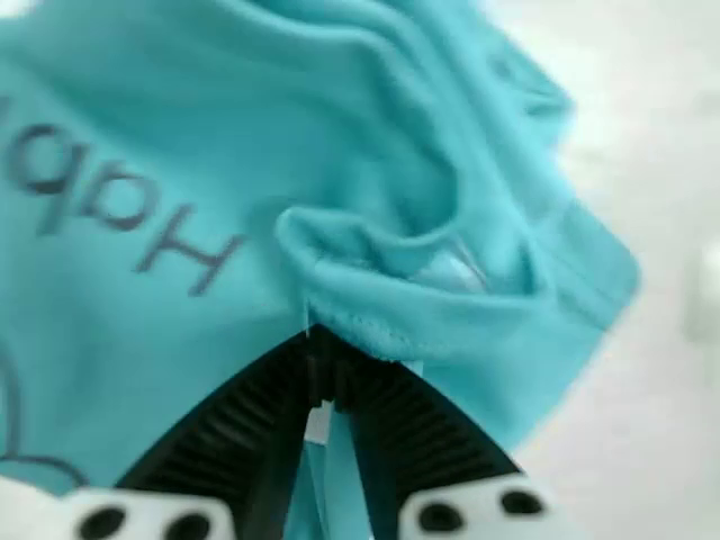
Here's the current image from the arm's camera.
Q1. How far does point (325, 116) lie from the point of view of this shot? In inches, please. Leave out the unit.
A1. 4.6

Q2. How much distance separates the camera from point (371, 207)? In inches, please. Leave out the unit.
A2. 4.8

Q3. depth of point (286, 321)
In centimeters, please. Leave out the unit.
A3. 12.9

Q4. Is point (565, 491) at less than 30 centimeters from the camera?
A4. yes

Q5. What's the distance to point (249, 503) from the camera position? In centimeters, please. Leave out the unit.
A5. 7.9

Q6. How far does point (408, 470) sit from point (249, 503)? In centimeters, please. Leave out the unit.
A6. 2.6

